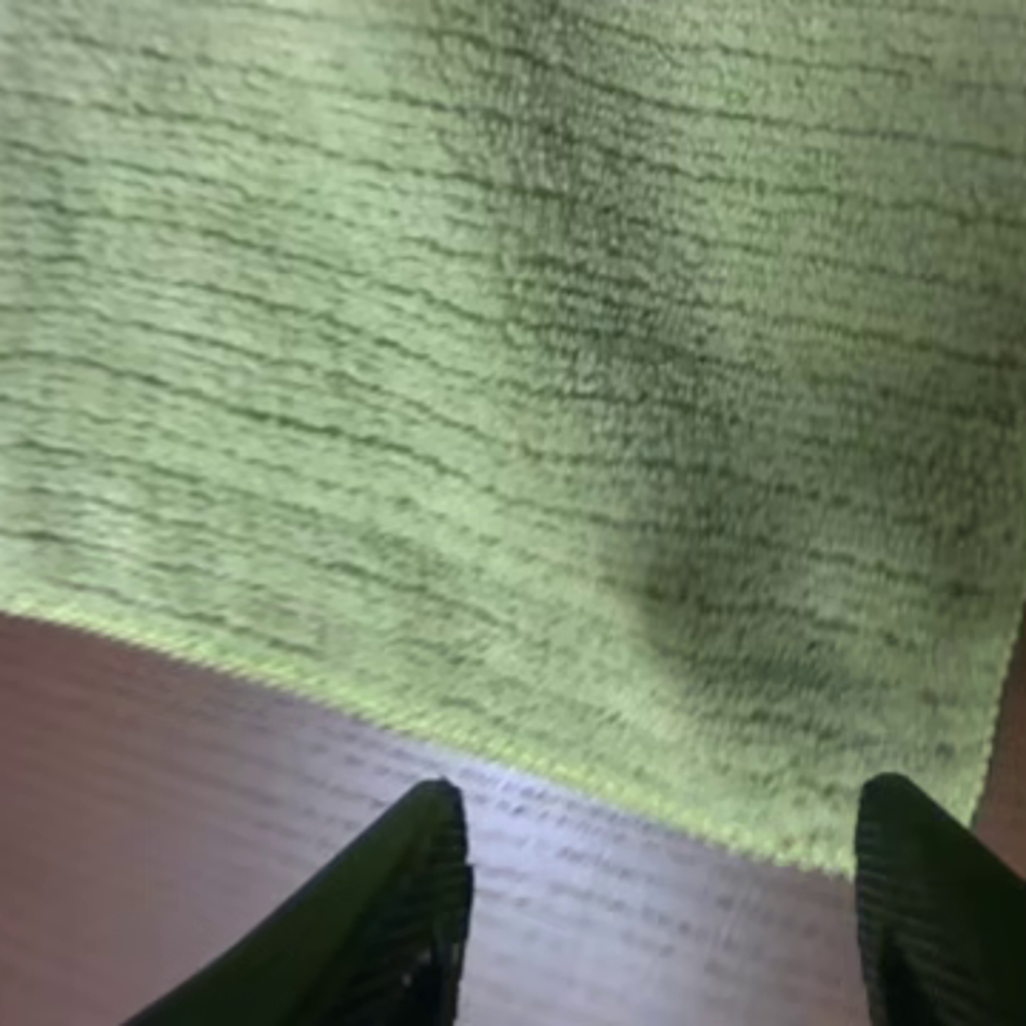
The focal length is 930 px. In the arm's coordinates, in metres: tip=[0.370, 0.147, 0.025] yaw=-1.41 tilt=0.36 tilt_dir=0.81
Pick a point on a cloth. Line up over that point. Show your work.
Cloth: pixel (446, 357)
Where the gripper would land: (707, 719)
Gap right in the image ~ -0.038 m
Gap up in the image ~ 0.050 m
Image right, in the arm's axes = (cos(yaw), sin(yaw)) = (cos(-1.41), sin(-1.41)) = (0.160, -0.987)
Image up, in the arm's axes = (-sin(yaw), cos(yaw)) = (0.987, 0.160)
Move = gap right * image right + gap up * image up = -0.038 * (0.160, -0.987) + 0.050 * (0.987, 0.160) = (0.043, 0.046) m
New position = tip + move = (0.370, 0.147) + (0.043, 0.046) = (0.413, 0.193) m
Length of the move = sqrt(0.043**2 + 0.046**2) = 0.063 m
Already lined up (within 0.02 m)? 0.063 >= 0.02, so no
